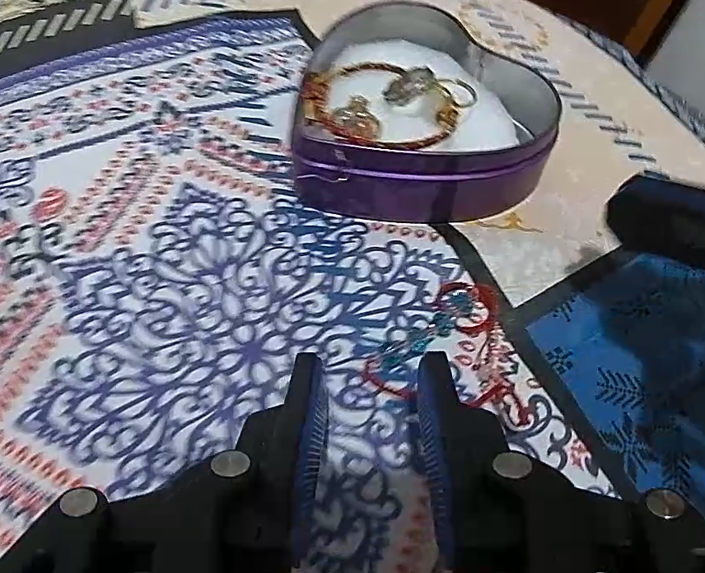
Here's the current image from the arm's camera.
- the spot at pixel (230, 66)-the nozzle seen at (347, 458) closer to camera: not visible
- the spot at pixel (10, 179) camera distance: 16.1 cm
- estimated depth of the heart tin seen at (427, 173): 16.0 cm
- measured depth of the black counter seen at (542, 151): can't see any black counter
